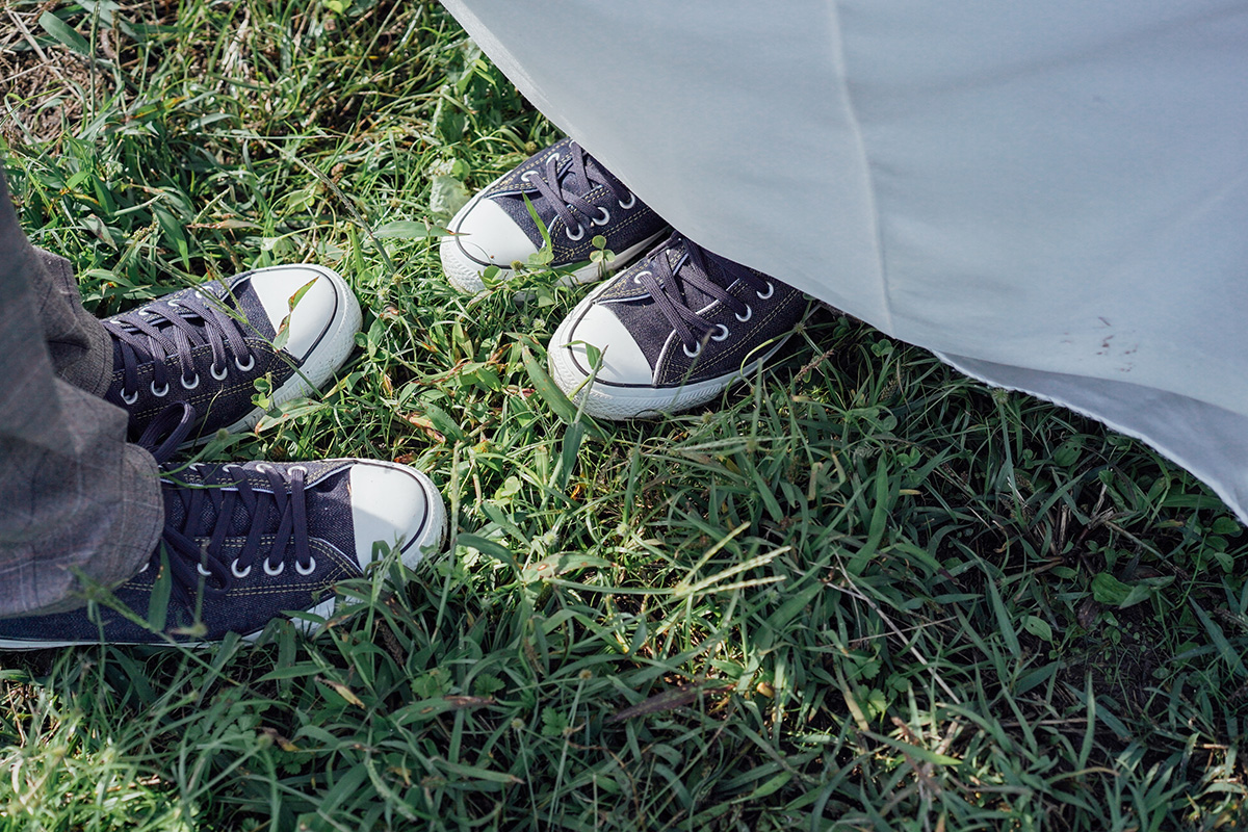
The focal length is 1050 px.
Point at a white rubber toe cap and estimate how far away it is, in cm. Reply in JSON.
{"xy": [394, 511], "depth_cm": 63.7}
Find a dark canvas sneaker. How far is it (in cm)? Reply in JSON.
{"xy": [670, 332], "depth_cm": 68.1}
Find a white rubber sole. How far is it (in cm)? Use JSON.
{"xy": [634, 397], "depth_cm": 67.6}
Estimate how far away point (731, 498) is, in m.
0.640
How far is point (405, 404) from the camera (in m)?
0.701
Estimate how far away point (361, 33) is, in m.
0.842
